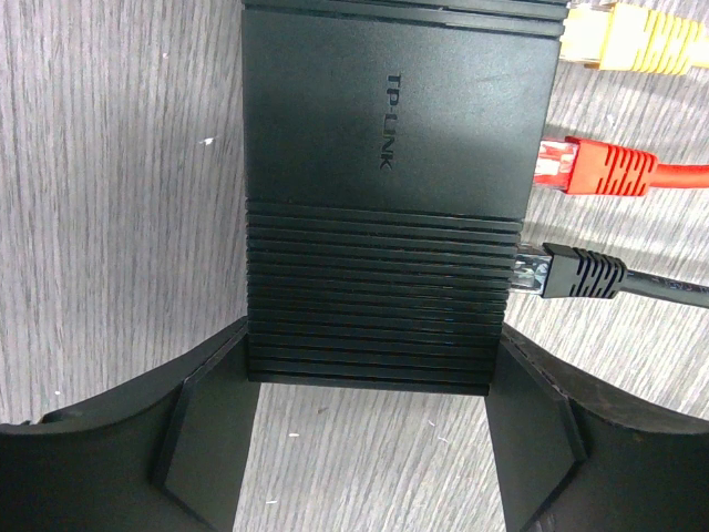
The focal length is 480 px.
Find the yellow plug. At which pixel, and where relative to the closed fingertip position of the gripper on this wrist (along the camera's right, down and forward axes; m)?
[628, 39], offset (0.056, -0.069, -0.047)

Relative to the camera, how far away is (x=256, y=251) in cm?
11.3

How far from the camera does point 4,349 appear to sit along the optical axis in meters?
0.152

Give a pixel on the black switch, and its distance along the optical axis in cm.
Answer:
(384, 166), 10.5 cm

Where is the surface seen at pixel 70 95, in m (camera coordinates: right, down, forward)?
(-0.071, -0.043, 0.123)

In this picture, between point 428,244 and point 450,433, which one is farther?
point 450,433

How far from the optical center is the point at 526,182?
106mm

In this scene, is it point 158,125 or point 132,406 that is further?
point 158,125

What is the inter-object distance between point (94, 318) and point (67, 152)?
1.98 inches

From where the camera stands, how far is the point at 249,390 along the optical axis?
13.1cm

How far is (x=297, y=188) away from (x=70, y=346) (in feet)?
0.323

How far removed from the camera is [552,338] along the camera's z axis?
16.1 cm

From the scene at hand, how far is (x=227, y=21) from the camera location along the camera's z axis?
11.8 centimetres

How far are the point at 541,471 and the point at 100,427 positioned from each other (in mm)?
74

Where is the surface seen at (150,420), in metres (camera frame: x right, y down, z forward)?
(-0.032, 0.024, 0.076)

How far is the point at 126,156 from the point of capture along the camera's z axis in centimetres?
13.0

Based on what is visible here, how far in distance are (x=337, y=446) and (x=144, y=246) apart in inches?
3.79

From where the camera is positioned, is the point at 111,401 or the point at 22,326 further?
the point at 22,326

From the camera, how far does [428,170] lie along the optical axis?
4.12 inches
